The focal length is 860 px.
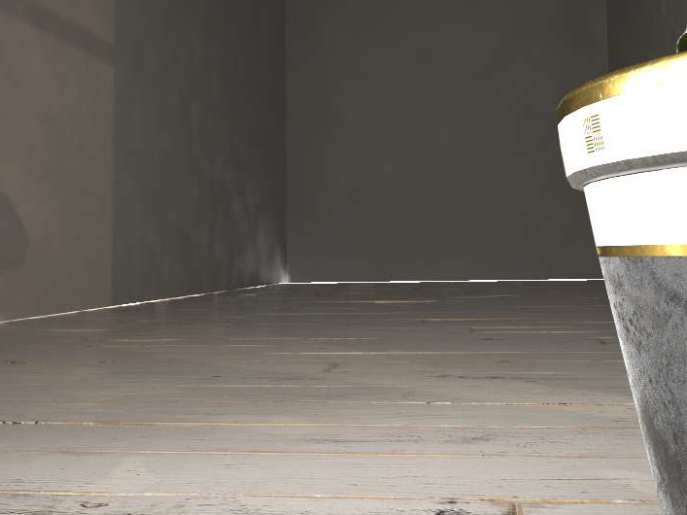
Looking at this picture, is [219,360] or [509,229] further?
[509,229]

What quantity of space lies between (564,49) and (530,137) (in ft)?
2.51

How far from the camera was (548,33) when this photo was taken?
6734 millimetres

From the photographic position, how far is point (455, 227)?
22.5 feet

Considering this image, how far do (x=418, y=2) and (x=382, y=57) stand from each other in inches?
21.5

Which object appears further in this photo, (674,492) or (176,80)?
(176,80)

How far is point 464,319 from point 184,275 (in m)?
2.37

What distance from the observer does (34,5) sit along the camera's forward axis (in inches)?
127

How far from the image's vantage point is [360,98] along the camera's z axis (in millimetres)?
7003

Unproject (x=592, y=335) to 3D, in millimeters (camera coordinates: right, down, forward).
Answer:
(624, 196, 2149)

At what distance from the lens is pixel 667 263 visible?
40 cm

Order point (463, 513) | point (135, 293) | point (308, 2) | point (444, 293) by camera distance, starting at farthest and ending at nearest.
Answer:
point (308, 2) > point (444, 293) > point (135, 293) > point (463, 513)

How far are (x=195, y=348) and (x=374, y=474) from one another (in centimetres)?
127

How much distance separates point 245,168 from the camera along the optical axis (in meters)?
5.95

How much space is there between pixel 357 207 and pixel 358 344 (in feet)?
16.4

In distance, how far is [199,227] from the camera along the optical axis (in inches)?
198

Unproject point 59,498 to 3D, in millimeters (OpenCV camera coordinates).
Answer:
(-246, 209, 785)

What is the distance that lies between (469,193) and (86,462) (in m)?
6.11

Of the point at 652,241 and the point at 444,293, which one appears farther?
the point at 444,293

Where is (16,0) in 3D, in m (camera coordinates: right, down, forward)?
(-1.18, -0.93, 3.10)

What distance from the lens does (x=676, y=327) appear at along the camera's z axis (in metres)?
0.41

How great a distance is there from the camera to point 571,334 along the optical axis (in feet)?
7.19

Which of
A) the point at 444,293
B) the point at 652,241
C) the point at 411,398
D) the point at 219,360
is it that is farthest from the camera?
the point at 444,293
